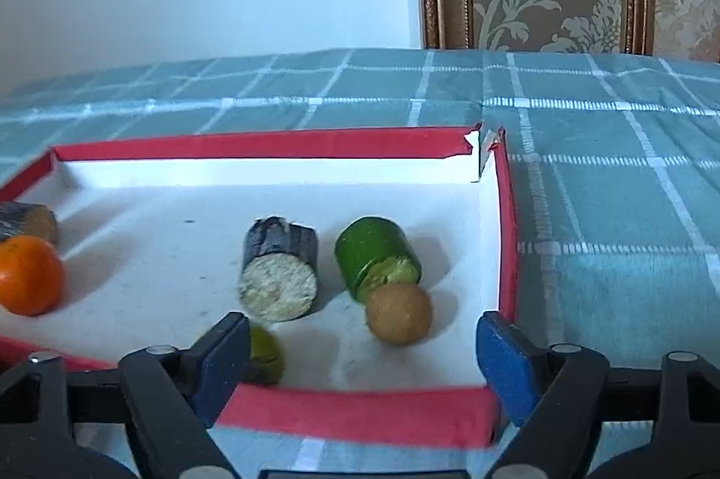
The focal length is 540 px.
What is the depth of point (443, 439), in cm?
16.0
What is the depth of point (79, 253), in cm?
28.3
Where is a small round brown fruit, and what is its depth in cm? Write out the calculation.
Position in the image: (398, 311)
Edge pixels: (366, 313), (432, 313)
Size in the image = 432 - 366 = 66 px
Physical size ≈ 2.6 cm
Distance from the camera = focal length * physical size / size in the image = 540 * 2.6 / 66 = 21.3 cm
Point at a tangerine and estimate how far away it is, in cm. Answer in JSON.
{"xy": [22, 266], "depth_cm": 22.1}
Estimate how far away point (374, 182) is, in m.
0.318
